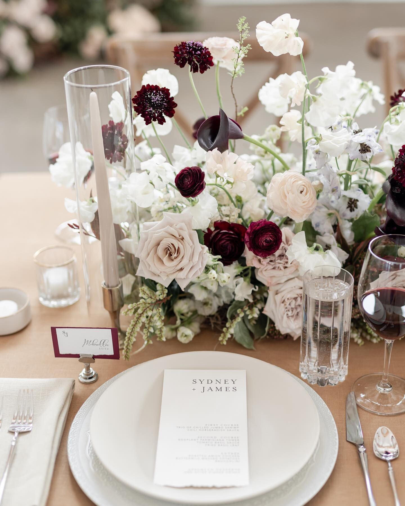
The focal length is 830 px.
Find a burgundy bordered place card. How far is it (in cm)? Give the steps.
Pixel: (85, 342)
Edges: (52, 340), (118, 344)
Size in the image = √((118 − 52)² + (344 − 340)²) = 66 px
Physical size ≈ 8.8 cm
Depth = focal length × physical size / size in the image = 830 × 8.8 / 66 = 110.7 cm
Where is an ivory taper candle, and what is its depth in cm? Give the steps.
Pixel: (103, 198)
Edges: (91, 91), (111, 287)
Size in the image = √((111 − 91)² + (287 − 91)²) = 197 px
Physical size ≈ 26.4 cm
Depth = focal length × physical size / size in the image = 830 × 26.4 / 197 = 111.2 cm
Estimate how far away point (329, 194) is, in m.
1.143
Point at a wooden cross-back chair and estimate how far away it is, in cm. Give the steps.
Pixel: (162, 58)
Edges: (106, 53), (297, 68)
Size in the image = √((297 − 106)² + (68 − 53)²) = 192 px
Physical size ≈ 42.6 cm
Depth = focal length × physical size / size in the image = 830 × 42.6 / 192 = 184.2 cm
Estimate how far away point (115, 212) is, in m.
1.131
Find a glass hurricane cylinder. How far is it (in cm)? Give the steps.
Pixel: (116, 172)
Edges: (98, 65), (102, 310)
Size in the image = √((102 − 98)² + (310 − 65)²) = 245 px
Physical size ≈ 32.8 cm
Depth = focal length × physical size / size in the image = 830 × 32.8 / 245 = 111.1 cm
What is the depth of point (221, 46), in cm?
114.8
